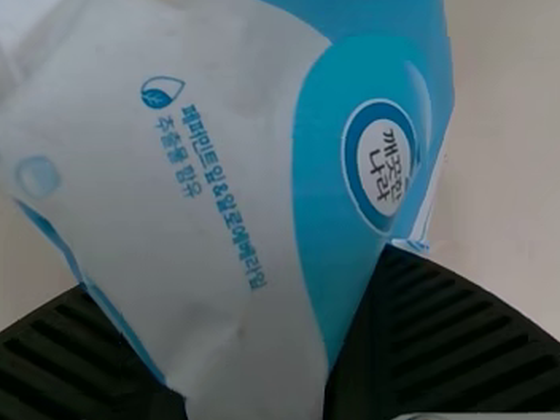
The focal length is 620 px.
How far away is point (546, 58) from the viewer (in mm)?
182

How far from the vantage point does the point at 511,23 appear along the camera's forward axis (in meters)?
0.178

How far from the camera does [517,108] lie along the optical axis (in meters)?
0.183

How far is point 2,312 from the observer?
0.169 m

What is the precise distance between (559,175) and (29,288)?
159 millimetres

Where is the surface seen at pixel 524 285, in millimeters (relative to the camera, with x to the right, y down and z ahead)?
(78, 24, 194)

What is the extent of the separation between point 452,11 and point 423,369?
0.405 ft

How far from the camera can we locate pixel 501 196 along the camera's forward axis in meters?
0.187

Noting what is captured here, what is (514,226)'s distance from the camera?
0.623ft

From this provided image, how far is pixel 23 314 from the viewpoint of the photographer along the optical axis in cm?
17.0

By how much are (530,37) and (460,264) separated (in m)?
0.072

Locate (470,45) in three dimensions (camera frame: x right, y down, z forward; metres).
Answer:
(0.056, -0.048, 0.177)

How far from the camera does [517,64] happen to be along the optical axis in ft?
0.593

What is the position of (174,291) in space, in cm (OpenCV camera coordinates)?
(-1.4, 1.1, 8.4)

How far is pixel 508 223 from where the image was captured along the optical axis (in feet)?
0.621

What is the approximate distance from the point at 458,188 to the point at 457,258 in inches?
0.86
